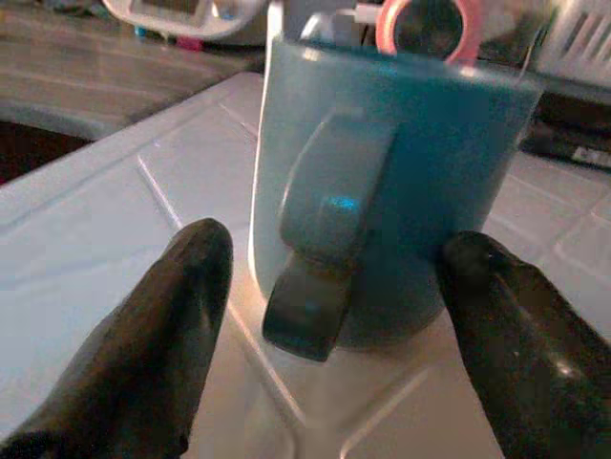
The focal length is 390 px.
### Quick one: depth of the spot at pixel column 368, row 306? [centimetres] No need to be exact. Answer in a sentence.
Measured from the camera, the spot at pixel column 368, row 306 is 10 cm away.

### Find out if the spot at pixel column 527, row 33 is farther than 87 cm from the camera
no

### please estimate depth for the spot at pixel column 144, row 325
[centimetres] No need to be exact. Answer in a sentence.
Measured from the camera, the spot at pixel column 144, row 325 is 6 cm away.

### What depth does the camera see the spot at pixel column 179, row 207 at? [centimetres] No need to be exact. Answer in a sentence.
The depth of the spot at pixel column 179, row 207 is 19 cm.

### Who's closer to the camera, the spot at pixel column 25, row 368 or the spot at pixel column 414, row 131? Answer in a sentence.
Of the spot at pixel column 25, row 368 and the spot at pixel column 414, row 131, the shallower in depth is the spot at pixel column 414, row 131.

